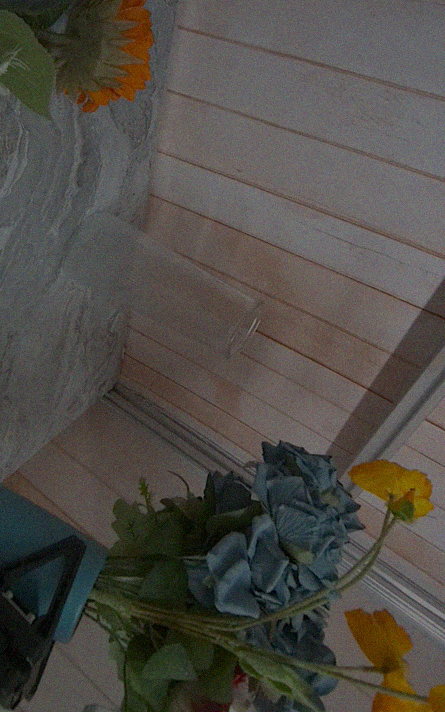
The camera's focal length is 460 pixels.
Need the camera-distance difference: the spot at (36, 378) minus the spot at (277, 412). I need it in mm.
about -160 millimetres
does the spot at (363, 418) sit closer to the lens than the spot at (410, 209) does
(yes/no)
no
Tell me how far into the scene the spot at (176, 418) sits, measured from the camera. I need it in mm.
about 871 millimetres
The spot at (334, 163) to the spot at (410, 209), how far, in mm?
about 86 millimetres
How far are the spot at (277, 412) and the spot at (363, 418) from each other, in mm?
about 120 millimetres
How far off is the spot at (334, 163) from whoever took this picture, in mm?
about 485 millimetres
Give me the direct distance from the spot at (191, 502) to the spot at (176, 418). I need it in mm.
about 413 millimetres
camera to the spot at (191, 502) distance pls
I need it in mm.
about 462 millimetres
